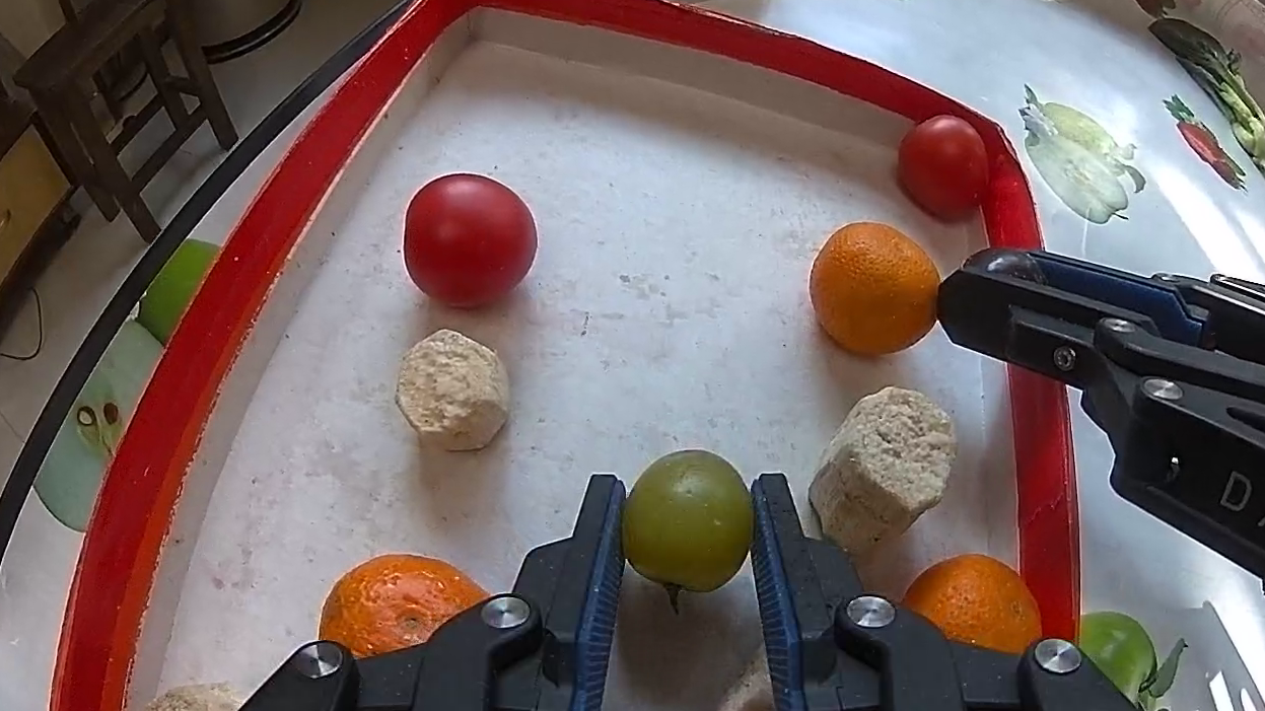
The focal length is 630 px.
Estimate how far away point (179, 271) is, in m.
0.129
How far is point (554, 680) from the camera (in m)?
0.071
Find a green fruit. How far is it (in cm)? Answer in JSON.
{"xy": [685, 524], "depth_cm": 10.9}
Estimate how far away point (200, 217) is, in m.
0.142
